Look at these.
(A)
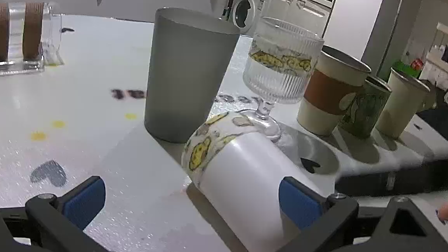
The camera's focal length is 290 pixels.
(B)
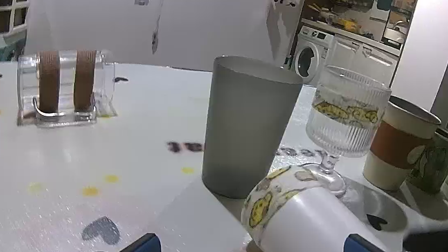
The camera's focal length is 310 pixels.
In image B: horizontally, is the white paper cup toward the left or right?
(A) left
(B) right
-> B
